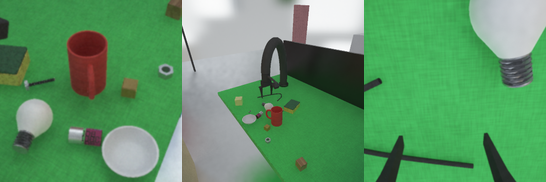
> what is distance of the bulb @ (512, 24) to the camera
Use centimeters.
10.9
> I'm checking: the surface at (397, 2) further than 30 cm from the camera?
no
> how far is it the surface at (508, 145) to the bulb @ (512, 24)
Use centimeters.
16.3
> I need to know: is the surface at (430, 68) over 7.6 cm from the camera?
yes
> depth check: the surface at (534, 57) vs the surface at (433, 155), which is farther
surface at (433, 155)
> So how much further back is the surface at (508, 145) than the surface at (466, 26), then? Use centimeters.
6.6
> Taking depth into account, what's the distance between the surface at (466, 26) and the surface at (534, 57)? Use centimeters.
7.4
